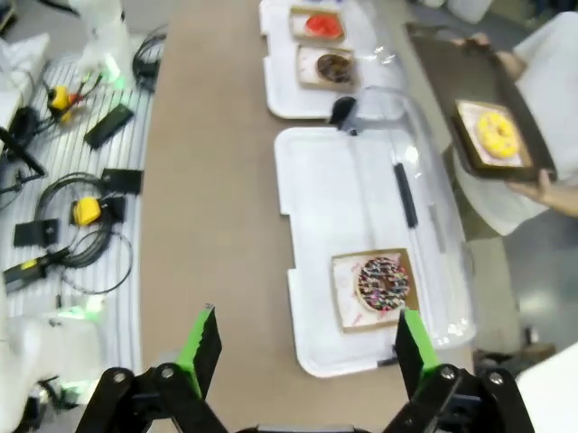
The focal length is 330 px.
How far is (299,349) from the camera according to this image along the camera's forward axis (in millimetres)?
486

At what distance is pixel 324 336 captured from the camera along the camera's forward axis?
1.684 ft

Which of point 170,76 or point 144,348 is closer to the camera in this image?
point 144,348

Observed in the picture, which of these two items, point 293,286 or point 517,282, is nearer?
point 293,286

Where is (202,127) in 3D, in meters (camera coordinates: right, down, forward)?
(-0.177, -0.197, 0.631)

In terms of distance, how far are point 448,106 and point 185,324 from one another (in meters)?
0.579

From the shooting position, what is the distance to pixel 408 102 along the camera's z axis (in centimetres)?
69.1

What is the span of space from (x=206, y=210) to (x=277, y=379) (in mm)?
315

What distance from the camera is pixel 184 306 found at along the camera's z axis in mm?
509

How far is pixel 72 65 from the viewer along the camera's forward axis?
82.9 cm

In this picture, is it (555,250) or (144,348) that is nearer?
(144,348)

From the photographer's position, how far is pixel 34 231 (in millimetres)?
625

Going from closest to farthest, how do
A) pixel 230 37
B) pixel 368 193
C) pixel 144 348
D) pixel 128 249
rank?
pixel 144 348, pixel 368 193, pixel 128 249, pixel 230 37

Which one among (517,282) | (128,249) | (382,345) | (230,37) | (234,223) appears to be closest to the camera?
(382,345)

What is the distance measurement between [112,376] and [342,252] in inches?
20.02

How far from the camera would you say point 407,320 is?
123 mm

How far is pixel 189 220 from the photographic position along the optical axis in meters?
0.562

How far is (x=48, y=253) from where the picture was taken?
24.16 inches

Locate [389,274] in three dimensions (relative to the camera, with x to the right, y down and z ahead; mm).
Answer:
(168, 85, 531)

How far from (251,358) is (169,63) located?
672 mm

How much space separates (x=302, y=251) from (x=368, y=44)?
58.2cm

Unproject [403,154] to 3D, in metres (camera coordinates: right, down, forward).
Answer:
(0.241, -0.148, 0.657)

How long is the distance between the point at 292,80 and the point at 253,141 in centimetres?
18.5
